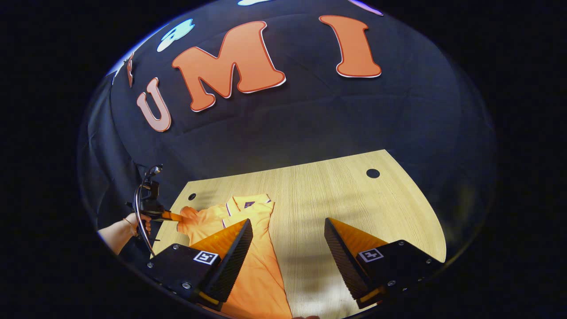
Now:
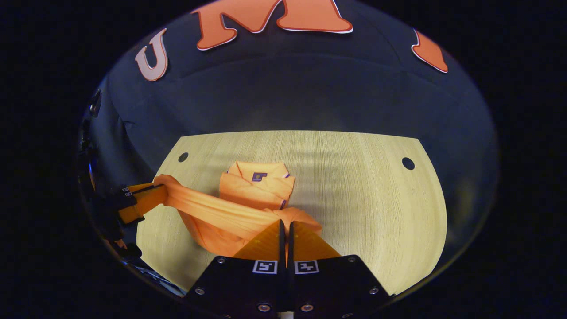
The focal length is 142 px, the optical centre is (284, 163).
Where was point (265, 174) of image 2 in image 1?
[253, 202]
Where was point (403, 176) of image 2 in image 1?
[367, 184]
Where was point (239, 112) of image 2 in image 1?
[230, 160]
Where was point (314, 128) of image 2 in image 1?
[289, 164]
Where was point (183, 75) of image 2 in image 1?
[185, 133]
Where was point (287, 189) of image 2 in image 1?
[268, 210]
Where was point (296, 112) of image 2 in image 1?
[270, 154]
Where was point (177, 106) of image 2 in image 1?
[183, 156]
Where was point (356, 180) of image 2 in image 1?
[322, 197]
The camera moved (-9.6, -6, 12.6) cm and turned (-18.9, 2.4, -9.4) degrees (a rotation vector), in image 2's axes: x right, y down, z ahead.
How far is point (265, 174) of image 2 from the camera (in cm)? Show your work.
In image 1: (253, 202)
Lens distortion: too large to triangulate
Depth ≈ 39.2 cm
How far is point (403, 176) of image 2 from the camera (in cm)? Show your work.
In image 1: (367, 184)
Lens distortion: too large to triangulate
Depth ≈ 32.3 cm
